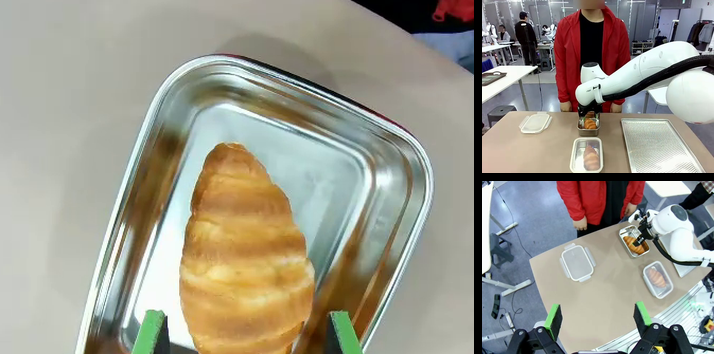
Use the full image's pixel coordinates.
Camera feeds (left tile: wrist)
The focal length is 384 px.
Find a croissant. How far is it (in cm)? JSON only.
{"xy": [244, 271], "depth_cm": 17.1}
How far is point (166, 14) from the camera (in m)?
0.188
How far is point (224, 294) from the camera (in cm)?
17.1
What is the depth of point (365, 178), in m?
0.205
